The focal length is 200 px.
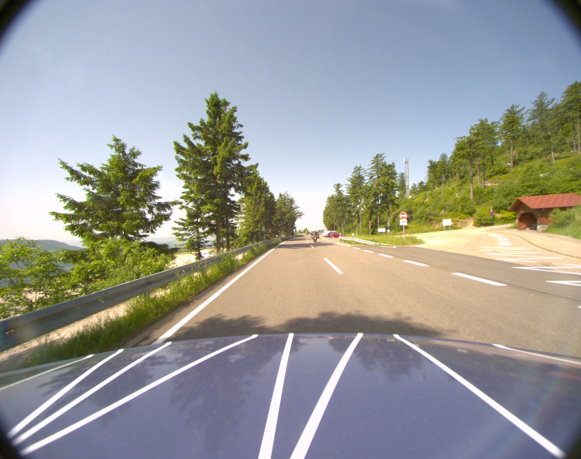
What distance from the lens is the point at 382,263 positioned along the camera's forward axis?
9.88 m

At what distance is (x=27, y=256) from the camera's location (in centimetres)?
481

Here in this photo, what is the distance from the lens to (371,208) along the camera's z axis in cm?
5072

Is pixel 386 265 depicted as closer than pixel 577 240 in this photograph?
Yes

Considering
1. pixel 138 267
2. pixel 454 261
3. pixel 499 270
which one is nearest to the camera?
pixel 138 267

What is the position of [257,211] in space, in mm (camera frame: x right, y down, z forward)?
(-5658, -3368, 33481)

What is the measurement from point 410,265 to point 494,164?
4082 inches

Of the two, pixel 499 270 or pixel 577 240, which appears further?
pixel 577 240

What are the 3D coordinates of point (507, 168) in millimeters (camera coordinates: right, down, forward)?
(79087, -23129, 74639)

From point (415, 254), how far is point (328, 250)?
20.1 ft

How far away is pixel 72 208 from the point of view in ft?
25.3

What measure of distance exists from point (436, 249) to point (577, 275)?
920cm

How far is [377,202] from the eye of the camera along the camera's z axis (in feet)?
169

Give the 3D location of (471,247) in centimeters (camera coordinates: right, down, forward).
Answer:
(1309, 117, 1487)

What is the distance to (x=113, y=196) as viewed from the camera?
9.21m

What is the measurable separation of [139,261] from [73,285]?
2.29m

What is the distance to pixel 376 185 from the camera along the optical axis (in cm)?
5116

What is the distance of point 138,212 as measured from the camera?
8.64m

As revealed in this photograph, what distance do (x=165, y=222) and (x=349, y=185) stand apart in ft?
233

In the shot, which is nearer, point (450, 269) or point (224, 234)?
point (450, 269)

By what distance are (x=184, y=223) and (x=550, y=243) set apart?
87.1ft

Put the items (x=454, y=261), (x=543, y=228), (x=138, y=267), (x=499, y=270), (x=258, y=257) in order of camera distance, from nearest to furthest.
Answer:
(x=138, y=267), (x=499, y=270), (x=454, y=261), (x=258, y=257), (x=543, y=228)

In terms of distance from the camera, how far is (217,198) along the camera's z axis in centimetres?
1762
